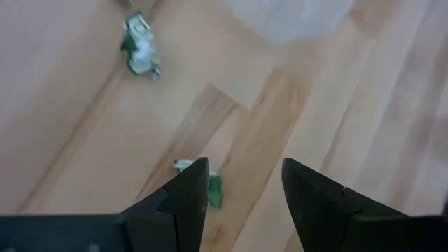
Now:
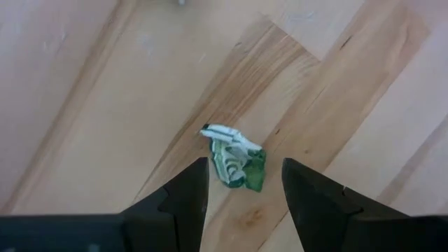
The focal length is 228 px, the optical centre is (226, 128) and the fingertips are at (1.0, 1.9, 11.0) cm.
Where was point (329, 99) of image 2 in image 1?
[260, 134]
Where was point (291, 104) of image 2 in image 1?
[234, 139]
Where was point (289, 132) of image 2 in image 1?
[235, 162]
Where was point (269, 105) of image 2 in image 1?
[219, 143]
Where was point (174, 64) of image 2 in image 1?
[147, 119]
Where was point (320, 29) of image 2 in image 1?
[246, 90]
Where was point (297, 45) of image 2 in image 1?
[233, 101]
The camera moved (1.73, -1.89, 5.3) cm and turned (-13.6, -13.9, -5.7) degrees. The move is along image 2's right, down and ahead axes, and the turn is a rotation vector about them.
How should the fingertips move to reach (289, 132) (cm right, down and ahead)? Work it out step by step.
In image 1: (235, 162)
Lens distortion: small
Corrected for the turn = (235, 162) rotated by (13.6, 13.9, 5.7) degrees = (291, 111)
Parallax in y = 111 - 132 = -21 px
Pixels from centre = 111 - 128 = -17 px
Depth = (focal length · move down - pixels from centre · move ahead) / parallax = (228 · (-1.89) - (-17) · 5.3) / (-21) = (-430.92 - (-90.1)) / (-21) = -340.82 / (-21) = 16.2 cm
Right of the camera = (x - centre x) · depth / focal length = (289 - 226) · 16.2 / 228 = 4.5 cm
Down from the camera = (y - centre y) · depth / focal length = (132 - 128) · 16.2 / 228 = 0.3 cm
From the fingertips = (right, down, depth) - fingertips = (4.5, 0.3, 16.2) - (1.0, 1.9, 11.0) = (3.5, -1.6, 5.2) cm
Between the fingers? no
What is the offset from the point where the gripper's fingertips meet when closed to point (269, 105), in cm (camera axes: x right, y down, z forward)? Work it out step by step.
In image 1: (219, 143)
Lens distortion: small
Corrected for the turn = (219, 143) rotated by (13.6, 13.9, 5.7) degrees = (277, 90)
Parallax in y = 90 - 105 = -15 px
Pixels from centre = 90 - 128 = -38 px
Depth = (focal length · move down - pixels from centre · move ahead) / parallax = (228 · (-1.89) - (-38) · 5.3) / (-15) = (-430.92 - (-201.4)) / (-15) = -229.52 / (-15) = 15.3 cm
Right of the camera = (x - centre x) · depth / focal length = (269 - 226) · 15.3 / 228 = 2.9 cm
Down from the camera = (y - centre y) · depth / focal length = (105 - 128) · 15.3 / 228 = -1.5 cm
From the fingertips = (right, down, depth) - fingertips = (2.9, -1.5, 15.3) - (1.0, 1.9, 11.0) = (1.9, -3.4, 4.3) cm
Between the fingers? no
